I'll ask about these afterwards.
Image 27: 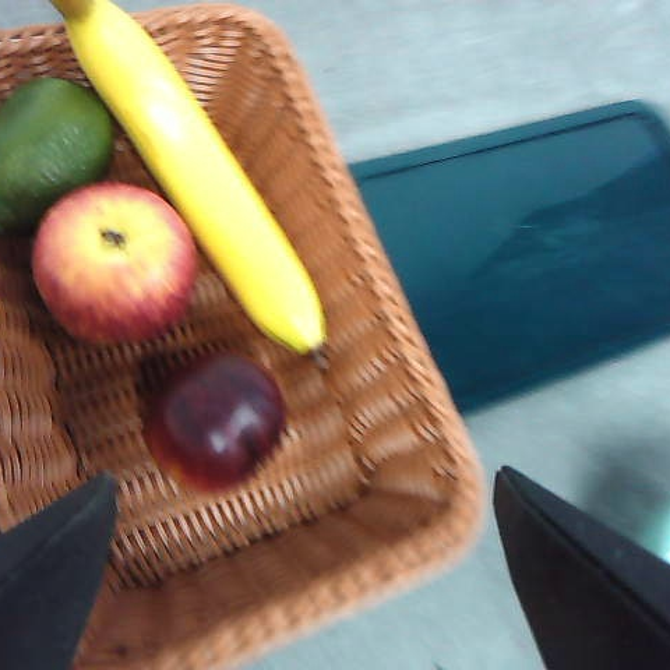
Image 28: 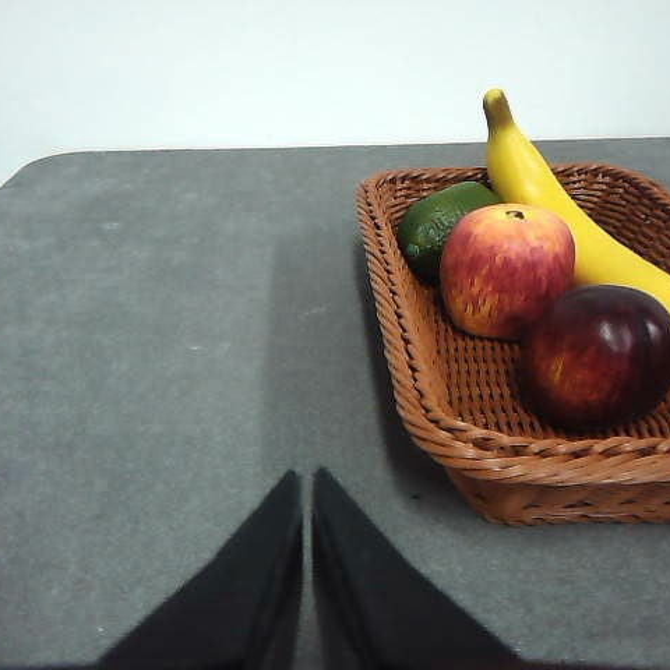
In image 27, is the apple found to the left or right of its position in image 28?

Left.

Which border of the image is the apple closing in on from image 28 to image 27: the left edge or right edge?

Left edge.

